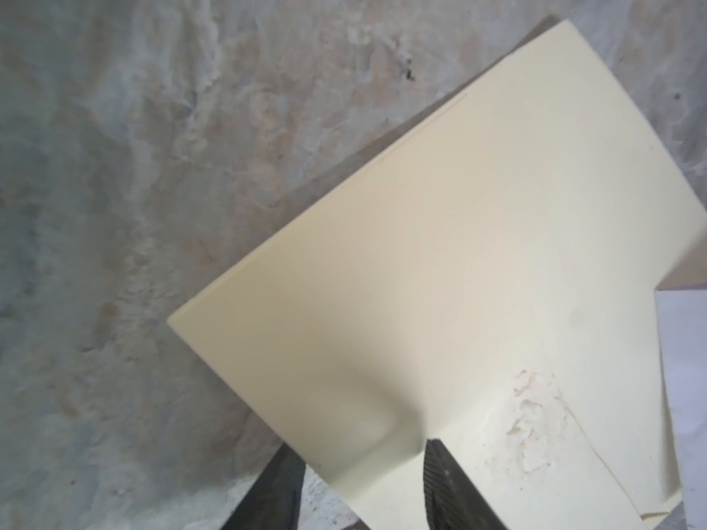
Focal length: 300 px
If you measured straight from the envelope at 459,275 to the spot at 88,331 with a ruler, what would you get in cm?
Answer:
10.3 centimeters
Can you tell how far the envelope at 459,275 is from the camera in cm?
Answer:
9.3 centimeters
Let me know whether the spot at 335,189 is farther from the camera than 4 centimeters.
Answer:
yes
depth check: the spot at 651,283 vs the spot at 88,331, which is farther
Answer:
the spot at 651,283
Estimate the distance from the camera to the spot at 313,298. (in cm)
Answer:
8.6 centimeters
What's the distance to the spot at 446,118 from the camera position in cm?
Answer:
8.5 centimeters
